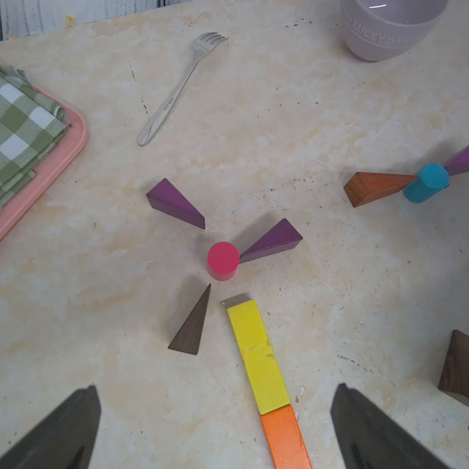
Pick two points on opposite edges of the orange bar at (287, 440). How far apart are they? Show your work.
Physical span ≈ 2.8 cm
Endpoints: (269, 446), (301, 436)
Apparent span = √((301 - 269)² + (446 - 436)²) = 34 px
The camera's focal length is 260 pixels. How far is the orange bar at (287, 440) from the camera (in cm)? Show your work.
Depth = focal length · physical span / apparent span = 260 · 2.8 / 34 = 21.4 cm
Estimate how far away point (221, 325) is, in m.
0.255
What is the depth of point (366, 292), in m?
0.266
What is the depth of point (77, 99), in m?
0.325
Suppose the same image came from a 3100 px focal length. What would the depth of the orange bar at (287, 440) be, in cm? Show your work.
Depth = focal length · physical span / apparent span = 3100 · 2.8 / 34 = 255.3 cm
